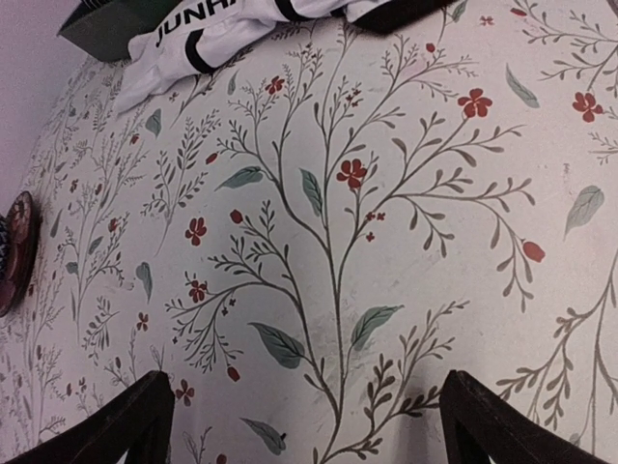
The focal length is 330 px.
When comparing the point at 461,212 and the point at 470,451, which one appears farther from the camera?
the point at 461,212

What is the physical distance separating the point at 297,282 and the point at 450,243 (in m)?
0.07

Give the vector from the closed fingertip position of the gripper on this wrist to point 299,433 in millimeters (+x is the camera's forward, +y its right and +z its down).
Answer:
(34, -3, 40)

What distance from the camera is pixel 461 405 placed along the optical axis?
79 millimetres

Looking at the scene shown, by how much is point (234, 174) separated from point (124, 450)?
0.15 meters

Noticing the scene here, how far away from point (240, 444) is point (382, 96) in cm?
19.4

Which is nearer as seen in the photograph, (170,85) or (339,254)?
(339,254)

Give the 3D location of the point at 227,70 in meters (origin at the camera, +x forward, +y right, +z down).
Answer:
(0.225, -0.059, -0.119)

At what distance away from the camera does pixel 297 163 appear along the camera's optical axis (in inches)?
6.76

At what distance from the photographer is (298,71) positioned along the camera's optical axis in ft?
0.64

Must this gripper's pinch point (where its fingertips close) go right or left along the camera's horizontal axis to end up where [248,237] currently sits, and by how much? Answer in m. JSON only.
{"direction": "left", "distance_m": 0.030}

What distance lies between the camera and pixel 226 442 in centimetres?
13.9

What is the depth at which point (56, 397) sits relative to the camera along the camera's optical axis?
204 millimetres

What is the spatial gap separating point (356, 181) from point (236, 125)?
0.09 metres

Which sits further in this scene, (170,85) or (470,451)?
(170,85)

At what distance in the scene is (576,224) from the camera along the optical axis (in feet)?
0.35

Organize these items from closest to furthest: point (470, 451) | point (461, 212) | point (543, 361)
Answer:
point (470, 451), point (543, 361), point (461, 212)

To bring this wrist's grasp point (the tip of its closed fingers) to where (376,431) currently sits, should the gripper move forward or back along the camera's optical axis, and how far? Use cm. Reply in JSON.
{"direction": "forward", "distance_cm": 2.3}

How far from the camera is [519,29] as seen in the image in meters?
0.14

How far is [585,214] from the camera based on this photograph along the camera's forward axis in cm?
10.7

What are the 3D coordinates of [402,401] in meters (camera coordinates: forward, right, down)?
(0.117, 0.039, 0.070)

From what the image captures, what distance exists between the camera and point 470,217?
0.13 metres

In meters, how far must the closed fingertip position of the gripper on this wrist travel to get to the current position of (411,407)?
0.05

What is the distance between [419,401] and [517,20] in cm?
21.5

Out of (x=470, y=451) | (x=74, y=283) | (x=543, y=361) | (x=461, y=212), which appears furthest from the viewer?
(x=74, y=283)

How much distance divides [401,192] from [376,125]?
4.1 centimetres

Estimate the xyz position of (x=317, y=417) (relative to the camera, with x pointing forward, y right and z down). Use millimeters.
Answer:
(128, 5, 83)
